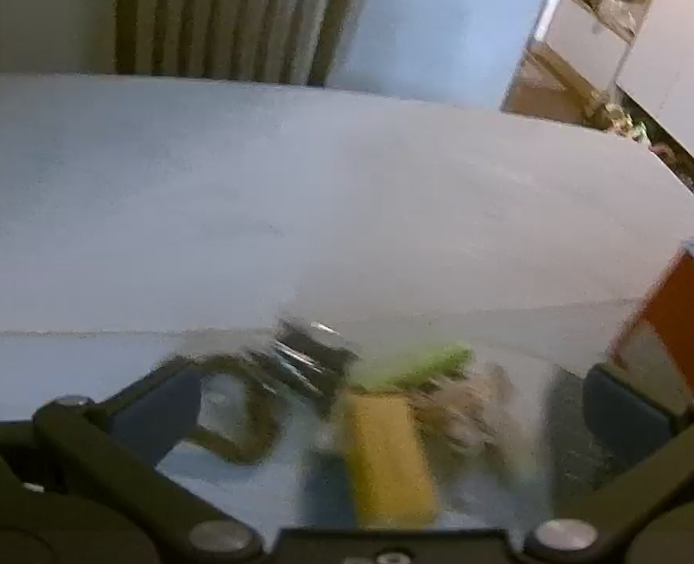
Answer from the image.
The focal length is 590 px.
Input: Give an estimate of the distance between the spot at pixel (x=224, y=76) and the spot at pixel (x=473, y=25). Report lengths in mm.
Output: approx. 578 mm
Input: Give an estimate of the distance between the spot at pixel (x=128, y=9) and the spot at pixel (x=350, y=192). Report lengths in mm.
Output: approx. 700 mm
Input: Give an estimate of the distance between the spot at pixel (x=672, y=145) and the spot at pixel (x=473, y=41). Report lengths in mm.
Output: approx. 1390 mm
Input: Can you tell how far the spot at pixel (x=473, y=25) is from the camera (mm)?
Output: approx. 1226 mm
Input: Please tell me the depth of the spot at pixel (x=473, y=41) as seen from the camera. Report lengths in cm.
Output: approx. 125.9 cm
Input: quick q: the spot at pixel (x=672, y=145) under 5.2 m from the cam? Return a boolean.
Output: true
